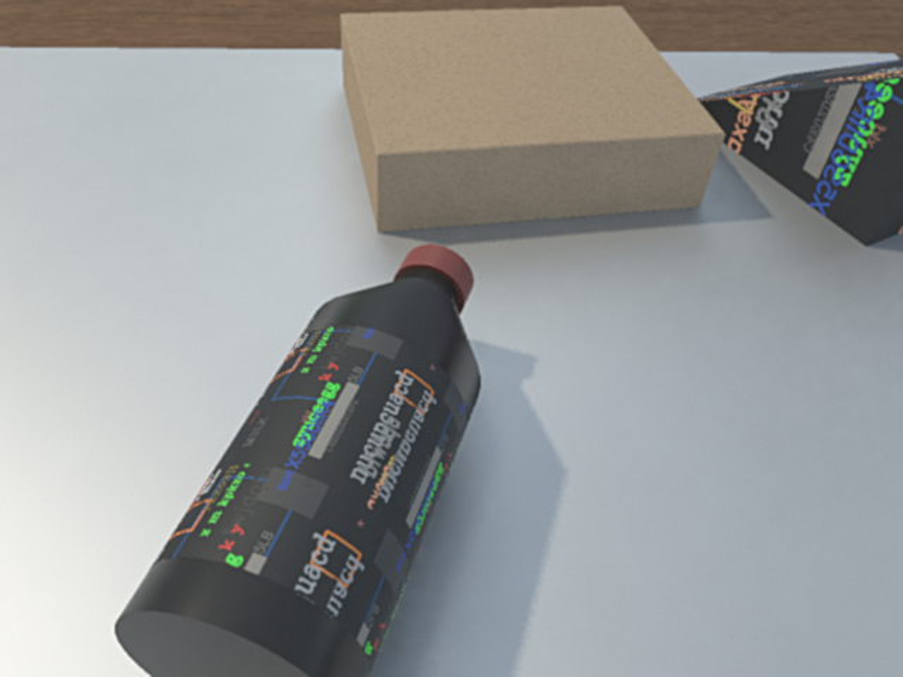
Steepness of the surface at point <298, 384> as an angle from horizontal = 26°
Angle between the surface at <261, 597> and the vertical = 76°
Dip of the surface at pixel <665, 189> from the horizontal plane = 90°
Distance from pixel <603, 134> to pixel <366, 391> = 212 mm
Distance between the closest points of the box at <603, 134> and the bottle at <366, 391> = 64 mm
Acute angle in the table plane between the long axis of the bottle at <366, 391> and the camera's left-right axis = 72°
